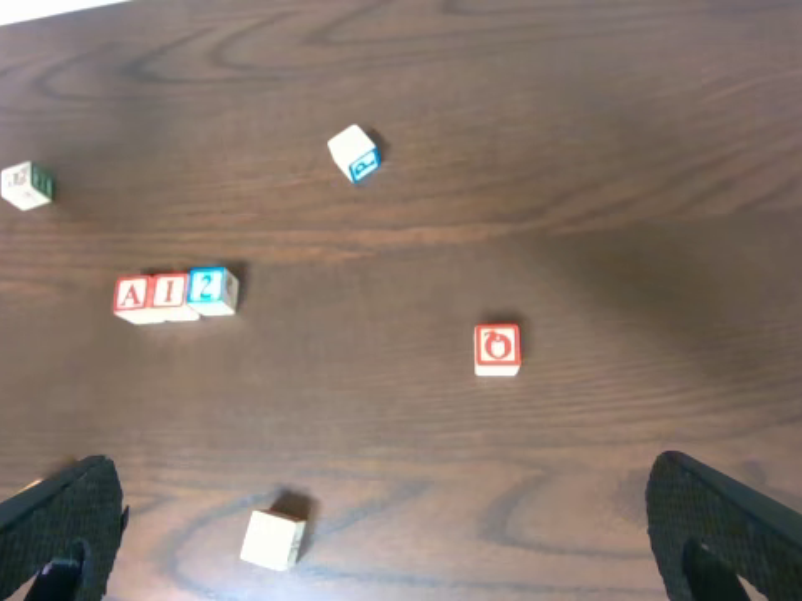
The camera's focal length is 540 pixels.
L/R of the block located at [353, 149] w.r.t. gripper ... left
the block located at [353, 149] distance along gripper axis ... 15 inches
